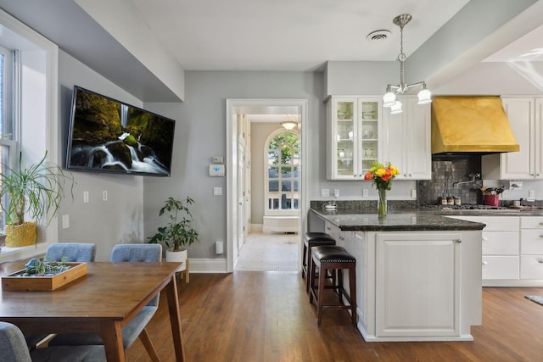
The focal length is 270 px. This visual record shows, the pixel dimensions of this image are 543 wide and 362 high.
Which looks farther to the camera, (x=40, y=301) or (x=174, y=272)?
(x=174, y=272)

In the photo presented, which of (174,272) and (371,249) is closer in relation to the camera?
(174,272)

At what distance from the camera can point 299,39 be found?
287 centimetres

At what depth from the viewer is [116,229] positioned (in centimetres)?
305

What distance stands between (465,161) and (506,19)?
2201 millimetres

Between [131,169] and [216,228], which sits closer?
[131,169]

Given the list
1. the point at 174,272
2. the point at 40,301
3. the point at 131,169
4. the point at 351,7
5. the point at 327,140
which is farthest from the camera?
the point at 327,140

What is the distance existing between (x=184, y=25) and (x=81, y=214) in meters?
2.03

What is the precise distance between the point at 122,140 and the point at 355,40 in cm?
264

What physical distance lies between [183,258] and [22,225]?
1675 millimetres

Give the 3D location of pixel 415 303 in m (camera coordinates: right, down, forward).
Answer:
(1.11, 0.95, 2.09)

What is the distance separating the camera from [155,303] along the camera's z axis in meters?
1.79

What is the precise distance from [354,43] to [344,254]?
7.41 feet

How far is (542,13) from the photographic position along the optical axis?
180 centimetres

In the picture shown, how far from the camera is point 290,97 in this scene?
368 centimetres

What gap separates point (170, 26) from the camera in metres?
2.66

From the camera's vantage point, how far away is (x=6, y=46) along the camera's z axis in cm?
196

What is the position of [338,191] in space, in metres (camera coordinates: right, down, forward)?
(0.90, 0.14, 3.68)

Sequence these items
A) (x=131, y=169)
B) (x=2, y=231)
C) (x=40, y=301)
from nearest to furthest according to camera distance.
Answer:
(x=40, y=301), (x=2, y=231), (x=131, y=169)

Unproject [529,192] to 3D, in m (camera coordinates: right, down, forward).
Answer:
(3.49, 0.16, 3.67)

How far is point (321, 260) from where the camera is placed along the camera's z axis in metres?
2.28

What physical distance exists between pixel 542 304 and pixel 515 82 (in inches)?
96.9

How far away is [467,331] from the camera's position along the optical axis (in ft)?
6.93
